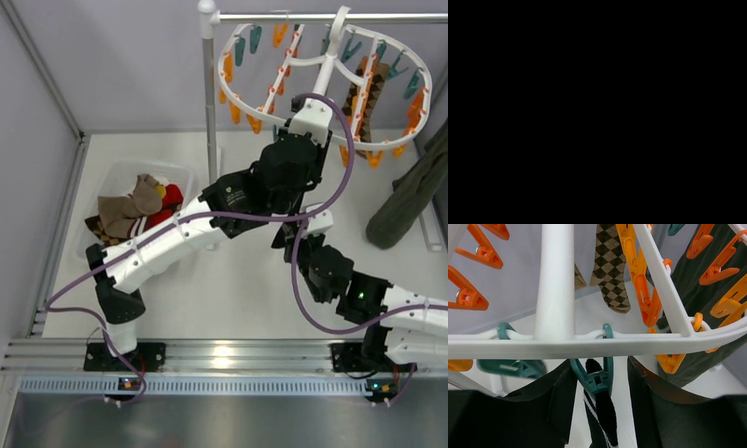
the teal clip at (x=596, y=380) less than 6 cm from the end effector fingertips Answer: yes
